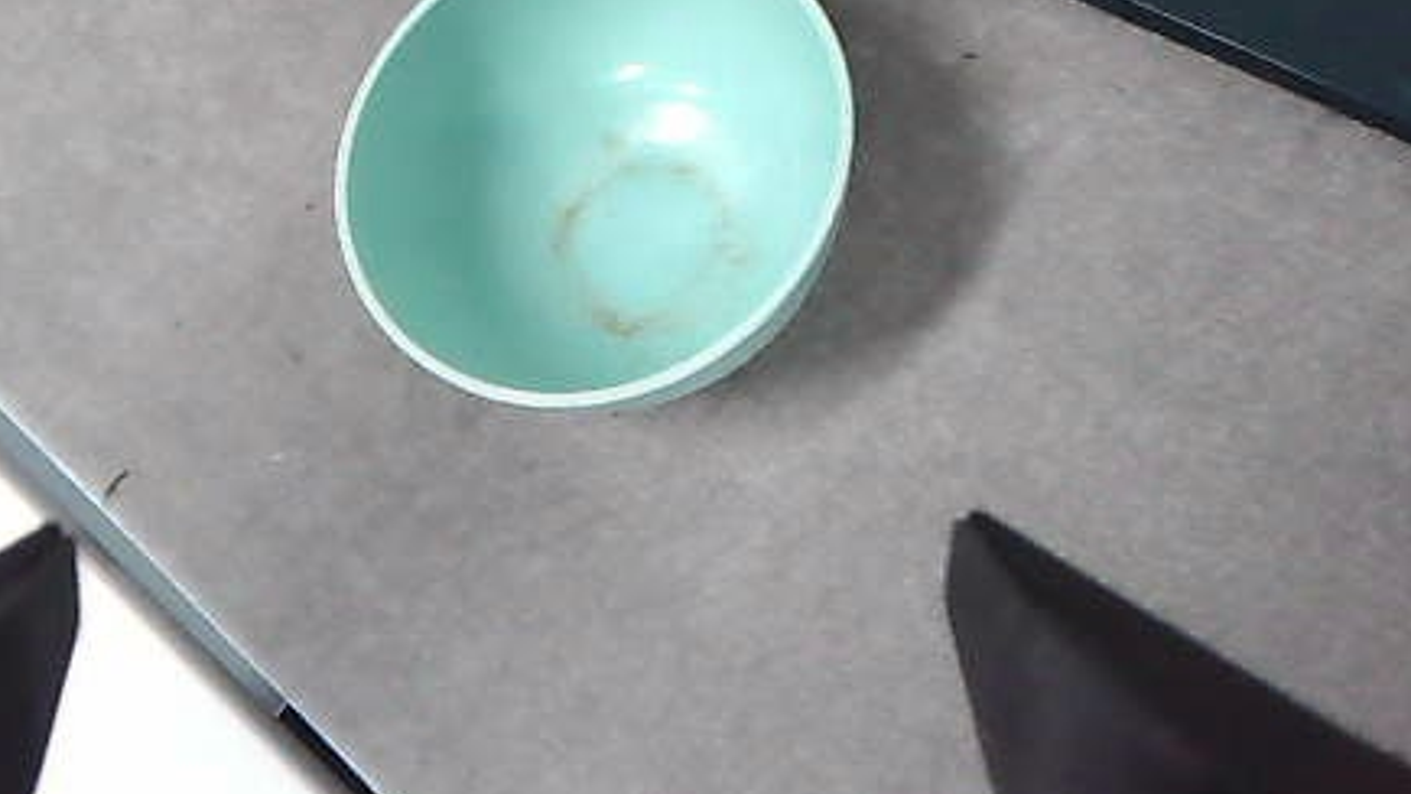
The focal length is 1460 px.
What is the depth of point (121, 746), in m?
0.369
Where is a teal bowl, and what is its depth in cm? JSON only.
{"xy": [593, 167], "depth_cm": 38.1}
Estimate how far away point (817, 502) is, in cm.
33.4
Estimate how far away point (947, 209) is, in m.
0.349
